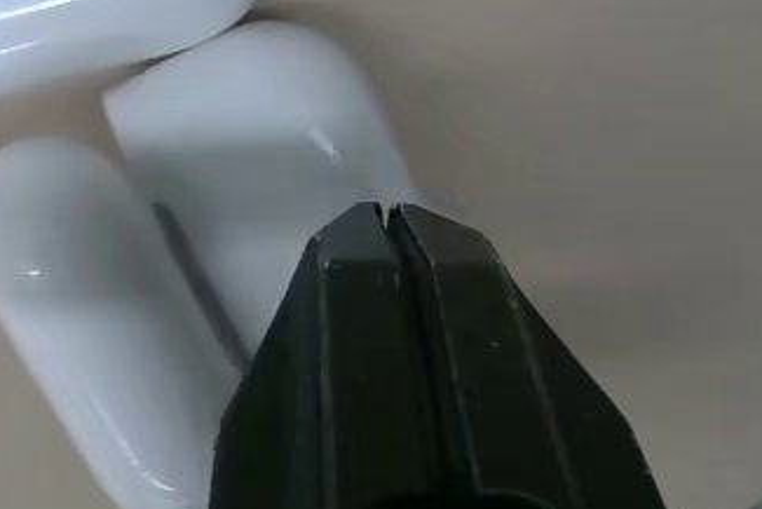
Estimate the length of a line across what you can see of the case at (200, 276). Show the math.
Physical size ~ 5.0 cm
Opposite edges: (35, 382), (399, 150)
Apparent size = sqrt((399 - 35)**2 + (382 - 150)**2) = 432 px
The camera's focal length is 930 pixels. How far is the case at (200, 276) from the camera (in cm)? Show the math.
Distance = focal length * physical size / apparent size = 930 * 5.0 / 432 = 10.8 cm
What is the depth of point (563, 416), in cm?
6.6
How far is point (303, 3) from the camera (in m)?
0.121
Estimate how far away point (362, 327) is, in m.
0.072
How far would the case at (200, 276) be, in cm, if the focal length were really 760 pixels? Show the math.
Distance = focal length * physical size / apparent size = 760 * 5.0 / 432 = 8.8 cm
